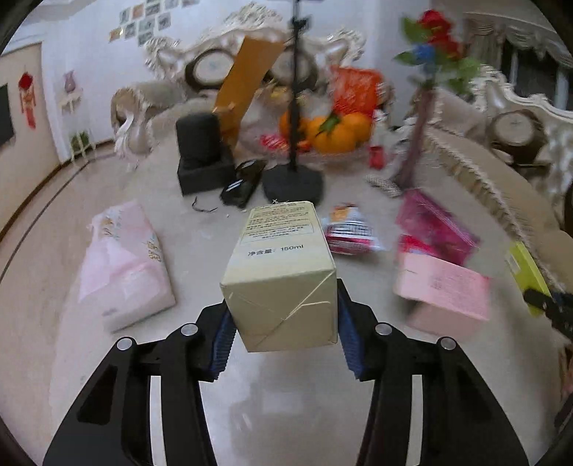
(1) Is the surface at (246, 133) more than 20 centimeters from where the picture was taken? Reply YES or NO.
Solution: YES.
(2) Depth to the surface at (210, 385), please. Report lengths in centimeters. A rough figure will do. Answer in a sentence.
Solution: From the lens, the surface at (210, 385) is about 15 centimeters away.
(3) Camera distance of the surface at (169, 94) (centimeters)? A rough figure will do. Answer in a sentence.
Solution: The distance from the camera to the surface at (169, 94) is 113 centimeters.
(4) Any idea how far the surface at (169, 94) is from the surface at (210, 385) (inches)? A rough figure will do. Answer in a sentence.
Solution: In the real scene, the surface at (169, 94) and the surface at (210, 385) are separated by 63 inches, point to point.
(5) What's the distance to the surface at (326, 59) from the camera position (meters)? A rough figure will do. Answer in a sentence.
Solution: From where the picture was taken, the surface at (326, 59) is about 1.36 meters away.
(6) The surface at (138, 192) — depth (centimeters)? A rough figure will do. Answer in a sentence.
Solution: From the viewpoint of this photo, the surface at (138, 192) is 36 centimeters away.
